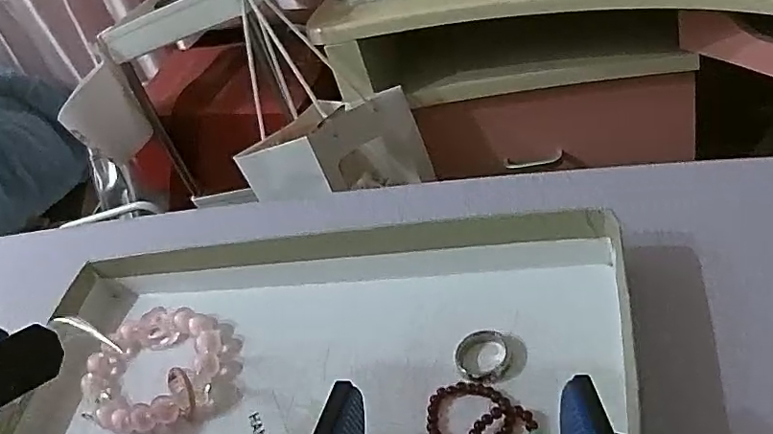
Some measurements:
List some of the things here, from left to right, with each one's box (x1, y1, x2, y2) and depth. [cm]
- white paper bag: [236, 87, 435, 201], 58.0 cm
- silver ring: [455, 331, 514, 383], 22.6 cm

